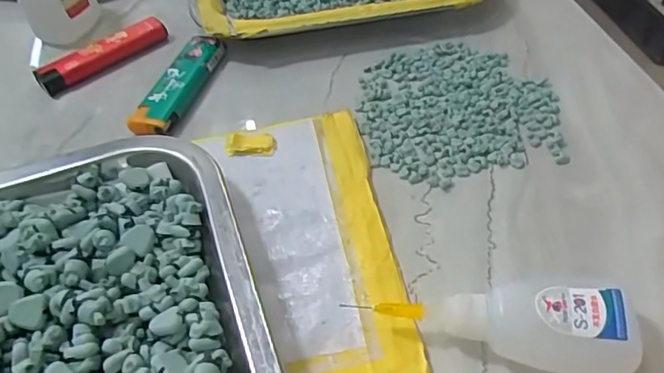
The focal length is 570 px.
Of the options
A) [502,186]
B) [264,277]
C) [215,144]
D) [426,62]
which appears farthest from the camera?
[426,62]

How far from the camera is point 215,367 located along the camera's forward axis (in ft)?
0.61

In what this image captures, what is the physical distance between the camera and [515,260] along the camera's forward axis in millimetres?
235

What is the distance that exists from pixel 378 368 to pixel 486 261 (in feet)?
0.22

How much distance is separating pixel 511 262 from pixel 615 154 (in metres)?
0.09

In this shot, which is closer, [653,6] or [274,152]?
[274,152]

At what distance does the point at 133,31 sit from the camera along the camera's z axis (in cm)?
35.5

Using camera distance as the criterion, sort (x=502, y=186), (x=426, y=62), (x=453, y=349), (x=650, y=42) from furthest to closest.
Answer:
1. (x=650, y=42)
2. (x=426, y=62)
3. (x=502, y=186)
4. (x=453, y=349)

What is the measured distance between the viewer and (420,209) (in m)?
0.26

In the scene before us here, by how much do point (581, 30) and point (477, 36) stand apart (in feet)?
0.20

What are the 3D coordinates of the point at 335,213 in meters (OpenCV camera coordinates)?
(0.002, 0.012, 0.254)

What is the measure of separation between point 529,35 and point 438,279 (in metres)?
0.19

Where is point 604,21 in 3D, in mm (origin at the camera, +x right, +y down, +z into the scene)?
(891, -539, 1811)

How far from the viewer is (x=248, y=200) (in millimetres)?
263

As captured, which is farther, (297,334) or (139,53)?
(139,53)

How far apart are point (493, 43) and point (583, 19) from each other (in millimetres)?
61

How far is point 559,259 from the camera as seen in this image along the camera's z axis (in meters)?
0.23

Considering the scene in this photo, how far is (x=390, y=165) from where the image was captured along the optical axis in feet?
0.90

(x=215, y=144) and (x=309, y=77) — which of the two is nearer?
(x=215, y=144)

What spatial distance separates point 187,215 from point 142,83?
15.0 cm

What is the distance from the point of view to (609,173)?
0.26 metres

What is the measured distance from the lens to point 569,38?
1.091 feet

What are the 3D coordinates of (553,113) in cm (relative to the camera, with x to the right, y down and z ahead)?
(11.6, -3.8, 28.9)
